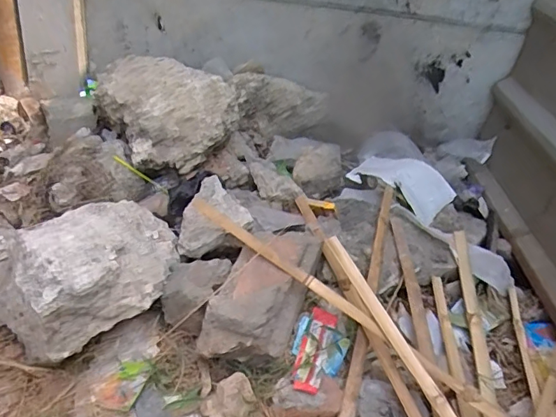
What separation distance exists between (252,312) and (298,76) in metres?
0.91

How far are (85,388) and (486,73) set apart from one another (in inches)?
54.35

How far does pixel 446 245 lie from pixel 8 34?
53.55 inches

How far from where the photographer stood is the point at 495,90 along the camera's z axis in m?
1.54

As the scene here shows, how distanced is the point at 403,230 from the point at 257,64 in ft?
2.21

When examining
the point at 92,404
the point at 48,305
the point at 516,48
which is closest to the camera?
the point at 48,305

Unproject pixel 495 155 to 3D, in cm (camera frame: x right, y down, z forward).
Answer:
(64.8, -15.9, 152.1)

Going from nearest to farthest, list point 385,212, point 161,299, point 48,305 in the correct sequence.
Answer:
point 48,305 → point 161,299 → point 385,212

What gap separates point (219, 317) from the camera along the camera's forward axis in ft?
2.83

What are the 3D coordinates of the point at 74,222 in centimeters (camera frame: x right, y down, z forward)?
(-39.0, 2.6, 91.0)

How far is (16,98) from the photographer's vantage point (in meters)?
1.43

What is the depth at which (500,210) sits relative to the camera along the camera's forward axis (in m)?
1.41

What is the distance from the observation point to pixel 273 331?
0.90 meters

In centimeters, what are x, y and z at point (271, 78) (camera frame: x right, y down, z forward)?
(-2.3, -39.8, 150.5)

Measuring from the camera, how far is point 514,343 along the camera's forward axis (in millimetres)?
1099

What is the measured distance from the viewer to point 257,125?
1554mm

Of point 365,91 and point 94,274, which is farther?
point 365,91

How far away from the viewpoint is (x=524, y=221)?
4.406 ft

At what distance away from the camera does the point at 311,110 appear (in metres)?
1.58

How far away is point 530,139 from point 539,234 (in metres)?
0.29

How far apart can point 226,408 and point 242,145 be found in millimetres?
789

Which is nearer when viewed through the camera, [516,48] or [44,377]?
[44,377]
